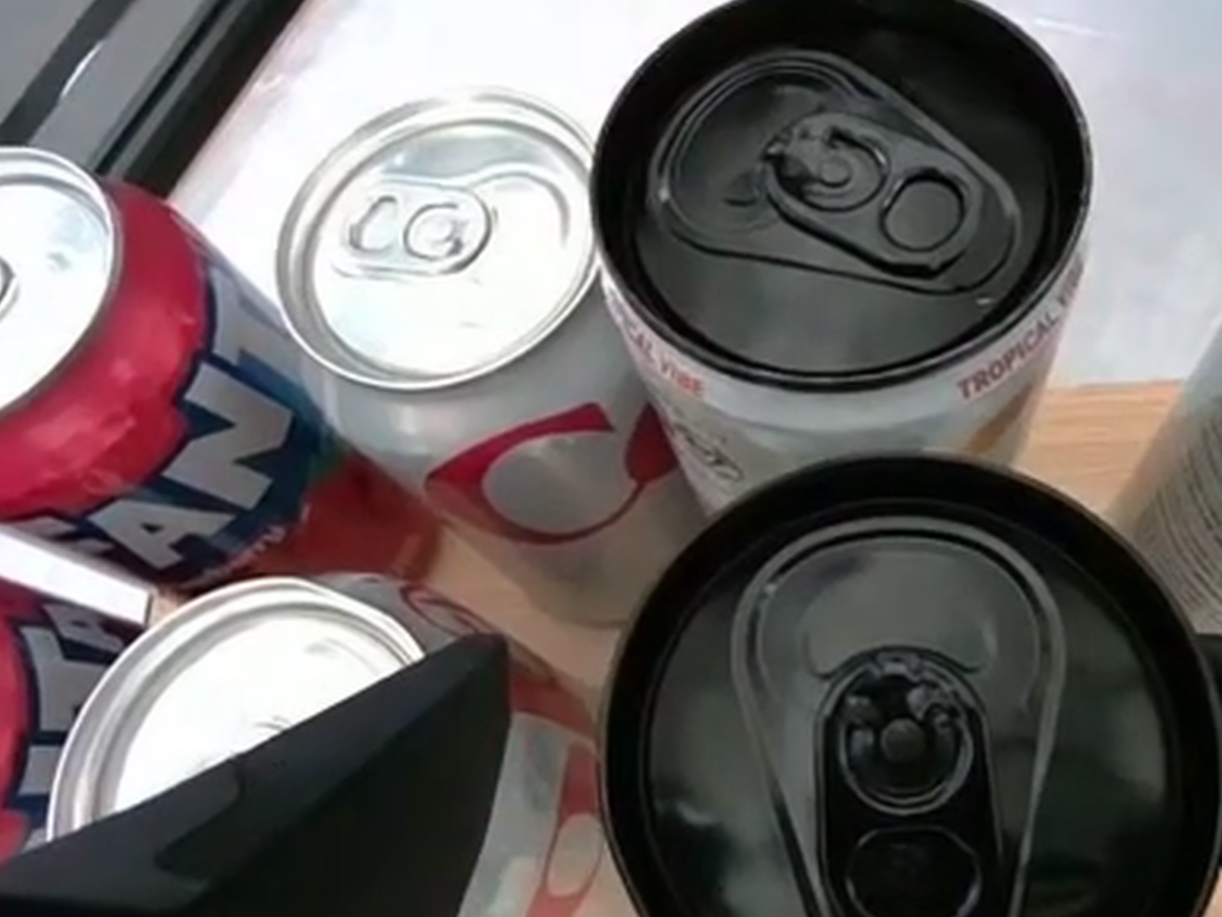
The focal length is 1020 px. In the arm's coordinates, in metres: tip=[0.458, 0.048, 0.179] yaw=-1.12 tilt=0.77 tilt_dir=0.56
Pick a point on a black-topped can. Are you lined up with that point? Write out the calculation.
Black-topped can: pixel (905, 757)
Spot straight below the gripper: (833, 677)
Offset right in the image ≈ 0.006 m
Offset up in the image ≈ -0.012 m
Image right, in the arm's axes = (cos(yaw), sin(yaw)) = (cos(-1.12), sin(-1.12)) = (0.436, -0.900)
Image up, in the arm's axes = (-sin(yaw), cos(yaw)) = (0.900, 0.436)
Move = offset right × image right + offset up × image up = 0.006 × (0.436, -0.900) + (-0.012) × (0.900, 0.436) = (-0.008, -0.011) m
New position = tip + move = (0.458, 0.048) + (-0.008, -0.011) = (0.450, 0.037) m
Length of the move = √((-0.008)² + (-0.011)²) = 0.014 m
Lined up (within 0.02 m)? 0.014 < 0.02, so yes
